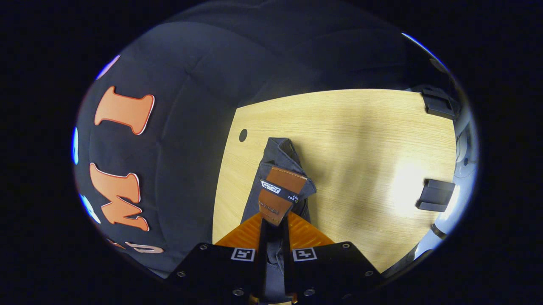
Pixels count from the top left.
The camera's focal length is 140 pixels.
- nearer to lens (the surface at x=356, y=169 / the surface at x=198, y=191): The surface at x=356, y=169.
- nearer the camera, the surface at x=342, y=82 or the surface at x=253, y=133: The surface at x=253, y=133.
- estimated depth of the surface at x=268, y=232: 10.1 cm.
